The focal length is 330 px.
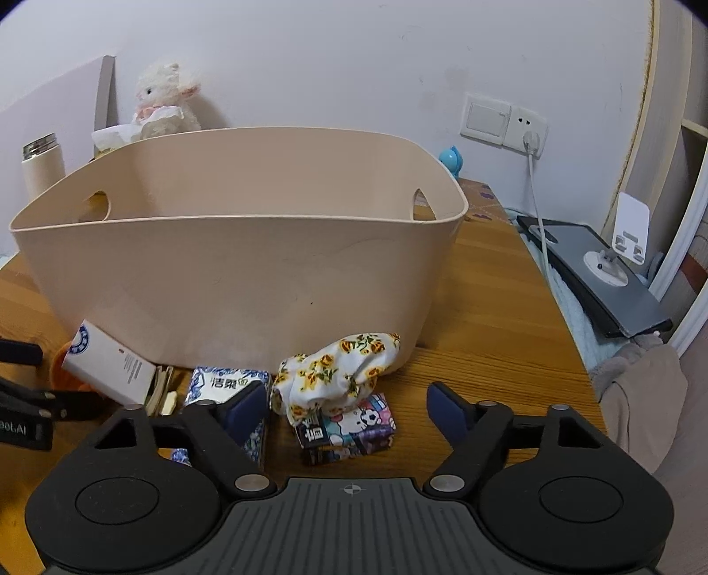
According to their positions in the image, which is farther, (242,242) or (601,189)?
(601,189)

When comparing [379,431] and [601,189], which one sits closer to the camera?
[379,431]

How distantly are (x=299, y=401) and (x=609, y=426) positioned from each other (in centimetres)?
41.0

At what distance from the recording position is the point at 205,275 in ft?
0.447

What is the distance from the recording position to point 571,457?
5.8 cm

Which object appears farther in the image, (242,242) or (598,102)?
(598,102)

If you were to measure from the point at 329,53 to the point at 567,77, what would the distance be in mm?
458

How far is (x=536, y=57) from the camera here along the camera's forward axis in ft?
1.327

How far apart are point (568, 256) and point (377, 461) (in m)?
0.499

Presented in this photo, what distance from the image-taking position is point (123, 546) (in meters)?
0.033

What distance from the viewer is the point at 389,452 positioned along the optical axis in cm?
17.7

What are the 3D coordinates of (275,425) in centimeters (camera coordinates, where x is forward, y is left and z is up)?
(18.2, 4.5, -6.8)

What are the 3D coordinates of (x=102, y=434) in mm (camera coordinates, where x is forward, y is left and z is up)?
(66, 67, -33)

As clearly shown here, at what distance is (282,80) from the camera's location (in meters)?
0.507

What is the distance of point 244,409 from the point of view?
0.361 feet

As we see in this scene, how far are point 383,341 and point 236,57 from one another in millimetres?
650

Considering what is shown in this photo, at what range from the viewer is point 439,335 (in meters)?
0.253

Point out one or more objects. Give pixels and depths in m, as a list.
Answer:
- big beige bin [239, 266]: 0.134 m
- cartoon box [350, 427]: 0.162 m
- flowery cloth [336, 367]: 0.136 m
